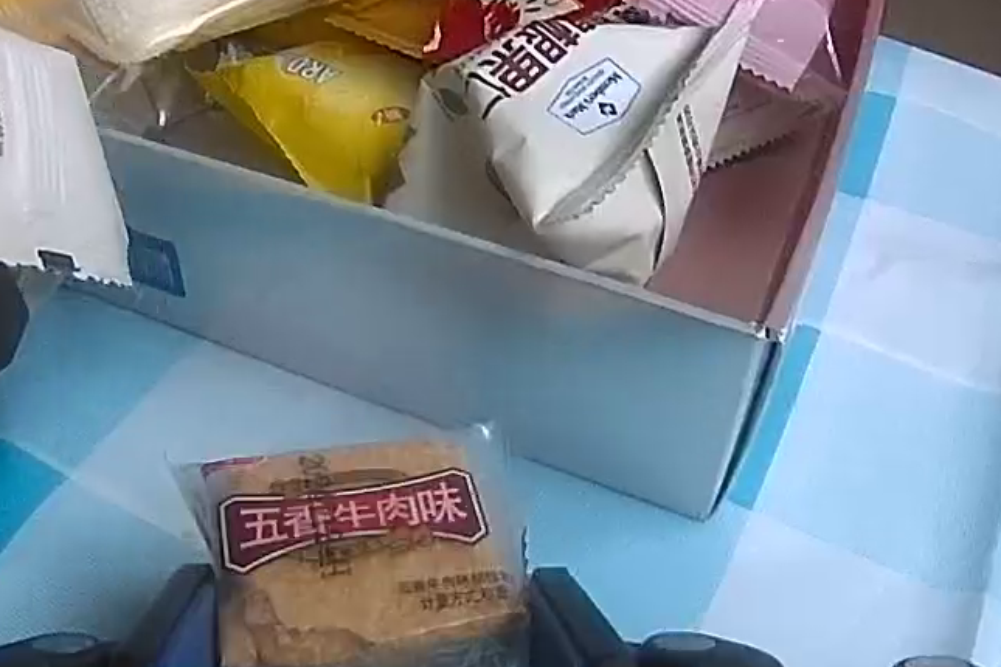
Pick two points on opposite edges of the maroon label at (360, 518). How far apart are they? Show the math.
True span ≈ 3.2 cm
Opposite edges: (221, 535), (480, 504)
Span in pixels = sqrt((480 - 221)^2 + (535 - 504)^2) = 261 px
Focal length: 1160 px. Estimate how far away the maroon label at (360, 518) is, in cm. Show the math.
Distance = focal length * true span / span in pixels = 1160 * 3.2 / 261 = 14.2 cm
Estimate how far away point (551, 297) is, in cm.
18.2
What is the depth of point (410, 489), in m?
0.141
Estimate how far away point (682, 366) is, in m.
0.179
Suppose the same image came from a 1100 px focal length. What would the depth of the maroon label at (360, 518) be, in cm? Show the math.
Distance = focal length * true span / span in pixels = 1100 * 3.2 / 261 = 13.5 cm
